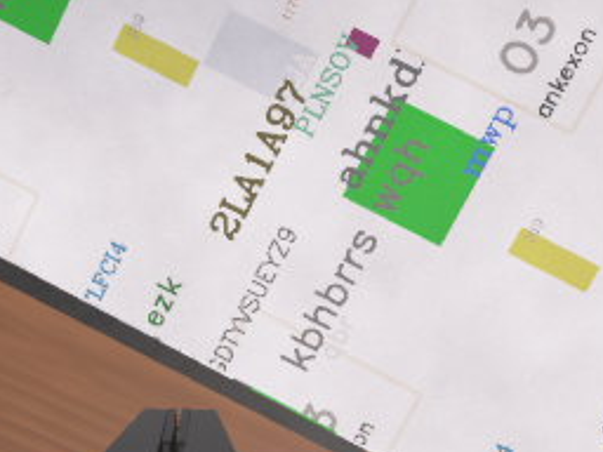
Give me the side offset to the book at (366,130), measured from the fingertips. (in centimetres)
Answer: right 4.3
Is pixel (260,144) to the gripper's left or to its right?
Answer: right
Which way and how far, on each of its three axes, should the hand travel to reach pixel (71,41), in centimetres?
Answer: left 3.6, up 7.3, forward 9.0
